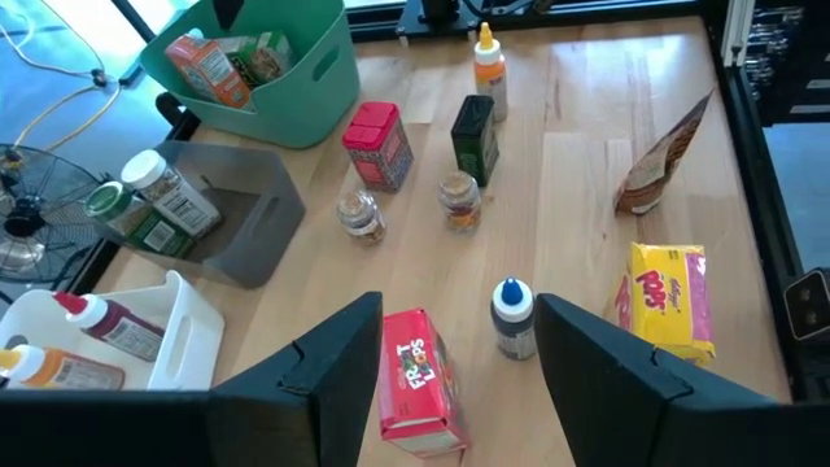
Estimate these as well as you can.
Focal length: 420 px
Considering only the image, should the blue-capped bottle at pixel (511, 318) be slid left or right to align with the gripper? Left
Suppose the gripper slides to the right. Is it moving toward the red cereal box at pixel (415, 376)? No
